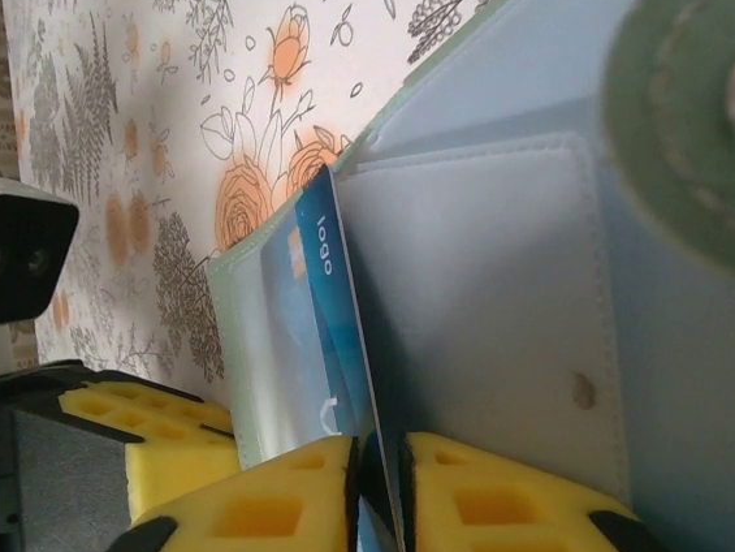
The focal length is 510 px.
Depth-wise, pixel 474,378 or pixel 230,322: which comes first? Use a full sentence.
Of pixel 474,378 and pixel 230,322, the shallower in depth is pixel 474,378.

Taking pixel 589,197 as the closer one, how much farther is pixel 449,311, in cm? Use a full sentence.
The distance from the camera to pixel 449,311 minus the distance to pixel 589,197 comes out to 2.1 cm.

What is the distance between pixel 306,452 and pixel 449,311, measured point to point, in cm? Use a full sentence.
Measured in 3D, the distance from pixel 306,452 to pixel 449,311 is 3.4 cm.

